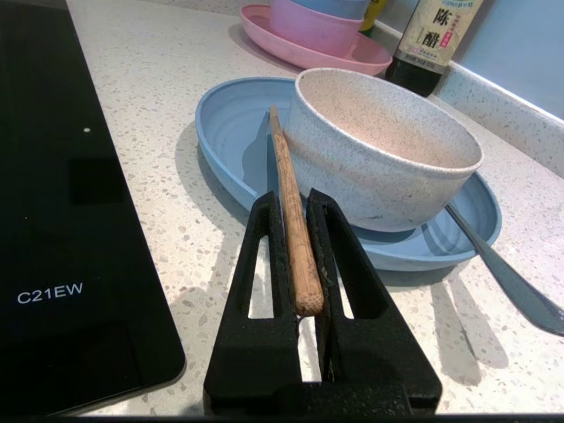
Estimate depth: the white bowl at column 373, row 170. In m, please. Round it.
0.18 m.
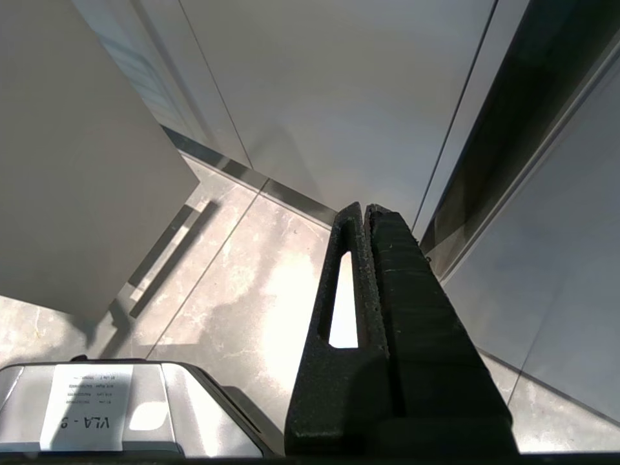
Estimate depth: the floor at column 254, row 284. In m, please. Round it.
0.84 m.
